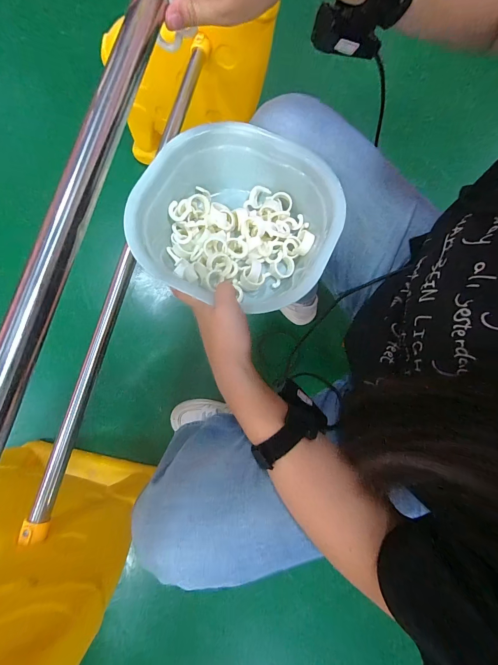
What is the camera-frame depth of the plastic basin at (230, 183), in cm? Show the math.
Edge pixels: (139, 178), (327, 263)
Physical span across the line of sight ≈ 27.0 cm
Apparent span = √((327 - 139)² + (263 - 178)²) = 206 px
Focal length ≈ 310 px
Distance from the camera = focal length · physical span / apparent span = 310 · 27.0 / 206 = 40.6 cm
